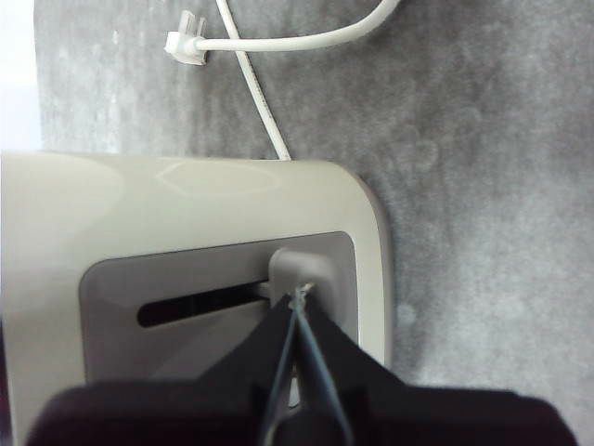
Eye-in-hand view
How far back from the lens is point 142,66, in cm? The camera is 41.8 cm from point 142,66.
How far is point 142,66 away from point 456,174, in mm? That's roughly 349 mm.
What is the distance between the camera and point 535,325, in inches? Estimated at 6.8 in.
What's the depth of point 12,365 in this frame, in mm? Somewhere near 99 mm.
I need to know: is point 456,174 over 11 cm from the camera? Yes.
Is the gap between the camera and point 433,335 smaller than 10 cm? No.
